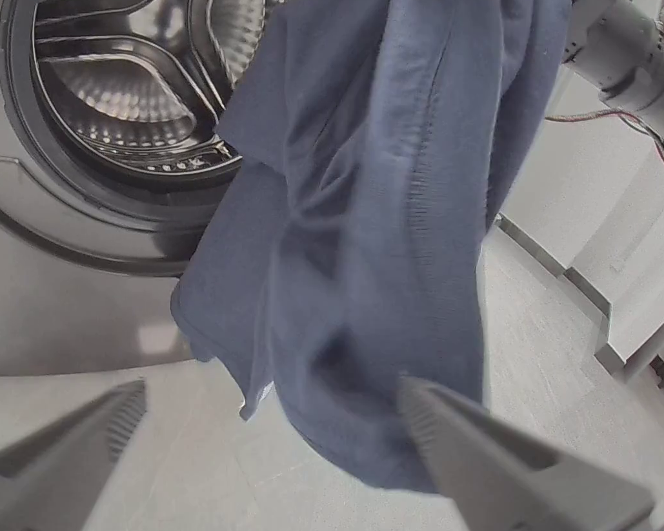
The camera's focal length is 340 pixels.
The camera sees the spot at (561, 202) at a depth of eighty inches.
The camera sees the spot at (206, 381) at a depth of twenty-one inches.
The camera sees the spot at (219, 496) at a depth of sixteen inches.
